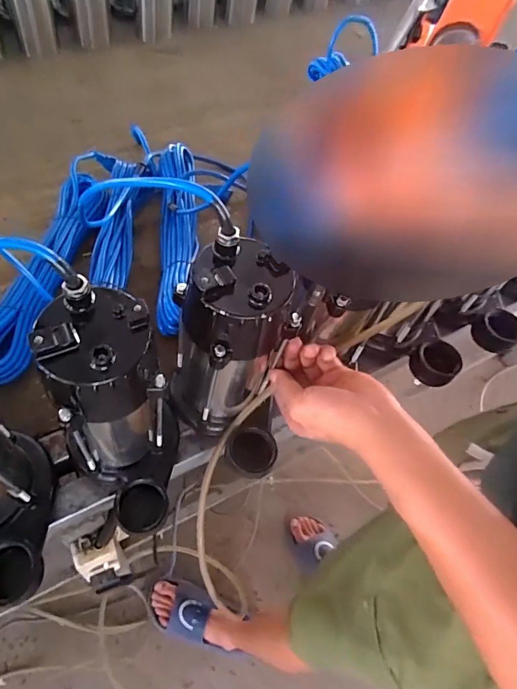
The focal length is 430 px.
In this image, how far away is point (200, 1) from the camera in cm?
99.9

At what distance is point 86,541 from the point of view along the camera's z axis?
53.3 cm

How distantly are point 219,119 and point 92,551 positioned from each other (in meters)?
0.802

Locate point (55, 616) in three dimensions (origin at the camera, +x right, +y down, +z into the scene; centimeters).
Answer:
(-51.5, 68.1, 102.9)

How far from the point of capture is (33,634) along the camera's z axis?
1.004 metres

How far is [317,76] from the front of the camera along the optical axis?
30.66 inches

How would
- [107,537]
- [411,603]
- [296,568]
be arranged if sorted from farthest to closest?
1. [296,568]
2. [107,537]
3. [411,603]

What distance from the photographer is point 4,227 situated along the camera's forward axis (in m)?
0.632

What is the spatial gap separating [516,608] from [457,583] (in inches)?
1.31

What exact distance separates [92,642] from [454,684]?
0.930 metres

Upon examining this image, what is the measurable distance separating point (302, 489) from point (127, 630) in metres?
0.593

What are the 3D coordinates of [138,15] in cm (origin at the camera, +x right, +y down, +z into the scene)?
(-29.2, -78.4, 96.9)

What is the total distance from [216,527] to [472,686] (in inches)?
33.50

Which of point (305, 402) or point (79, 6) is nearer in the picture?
point (305, 402)

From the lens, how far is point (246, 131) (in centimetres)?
84.7

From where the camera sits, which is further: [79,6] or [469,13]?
[79,6]

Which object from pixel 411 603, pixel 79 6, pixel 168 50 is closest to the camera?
pixel 411 603

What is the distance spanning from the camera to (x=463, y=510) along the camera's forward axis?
1.116ft

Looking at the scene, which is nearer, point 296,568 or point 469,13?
point 469,13

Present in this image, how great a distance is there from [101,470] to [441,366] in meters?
0.432

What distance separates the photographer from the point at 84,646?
1.027 m

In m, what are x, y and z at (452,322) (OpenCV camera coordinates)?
(0.274, -0.034, 0.669)

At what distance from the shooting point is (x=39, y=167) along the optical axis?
0.695m
